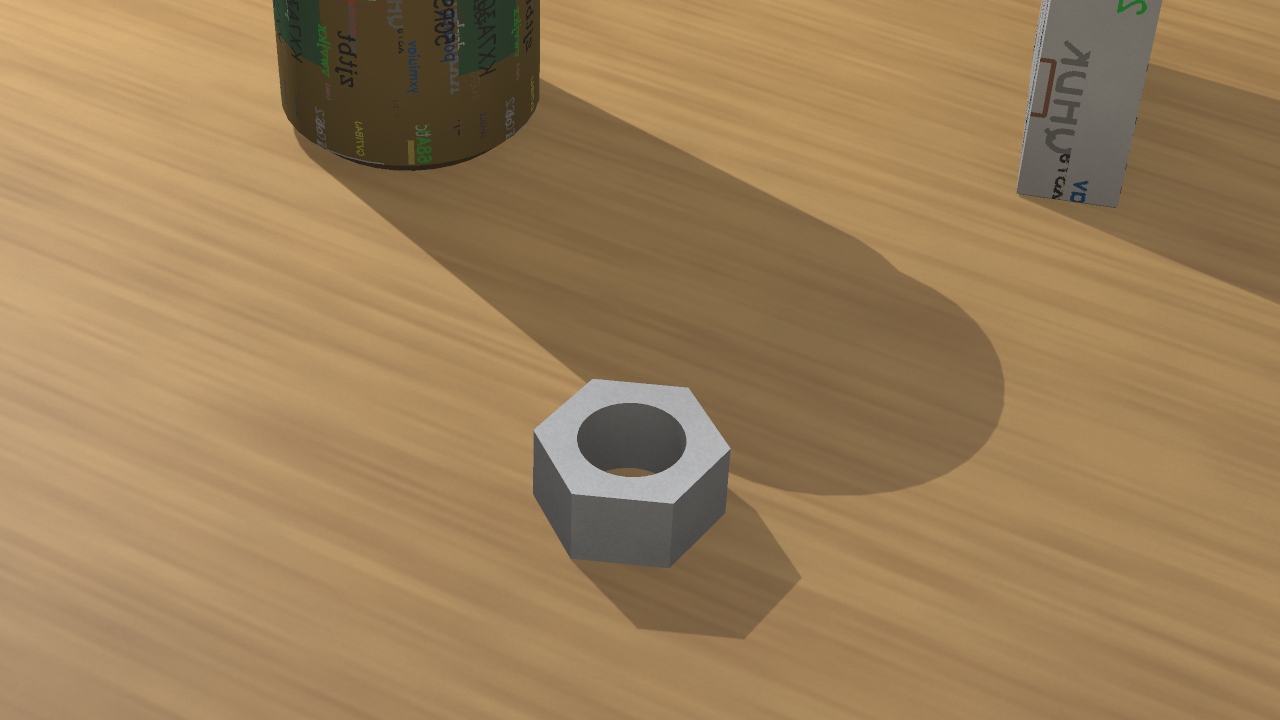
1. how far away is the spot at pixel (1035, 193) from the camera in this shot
60.1 cm from the camera.
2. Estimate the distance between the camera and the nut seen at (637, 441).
Approximately 51.0 cm.
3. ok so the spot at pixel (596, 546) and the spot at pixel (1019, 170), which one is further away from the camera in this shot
The spot at pixel (1019, 170) is more distant.
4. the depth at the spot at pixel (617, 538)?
48.6 cm or so.
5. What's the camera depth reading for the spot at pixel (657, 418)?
50.3 cm from the camera.
